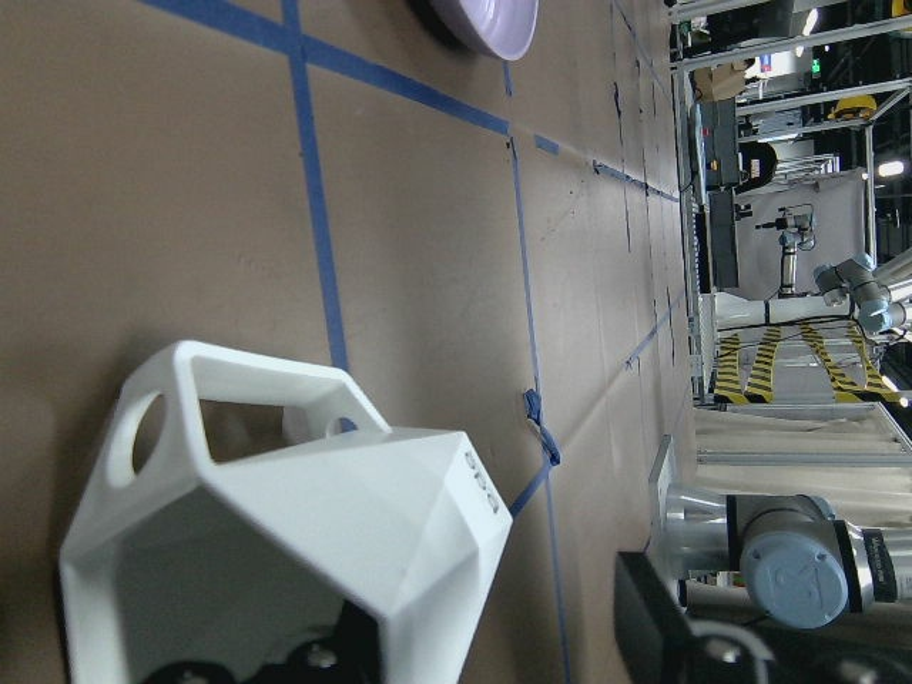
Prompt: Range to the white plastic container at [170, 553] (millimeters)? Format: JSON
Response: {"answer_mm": 163}

